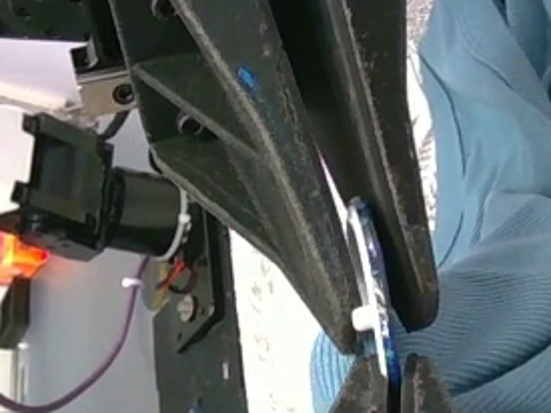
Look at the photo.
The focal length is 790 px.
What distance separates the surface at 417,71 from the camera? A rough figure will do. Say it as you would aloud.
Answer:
Four hundred eleven millimetres
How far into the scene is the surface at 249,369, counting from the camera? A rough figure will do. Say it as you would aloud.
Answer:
Five hundred four millimetres
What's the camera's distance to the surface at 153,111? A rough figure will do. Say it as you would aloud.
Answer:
One hundred eighty-seven millimetres
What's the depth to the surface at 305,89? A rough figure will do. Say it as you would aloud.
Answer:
One hundred sixty-eight millimetres
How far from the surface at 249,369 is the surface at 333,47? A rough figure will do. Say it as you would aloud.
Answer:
Three hundred seventy-nine millimetres
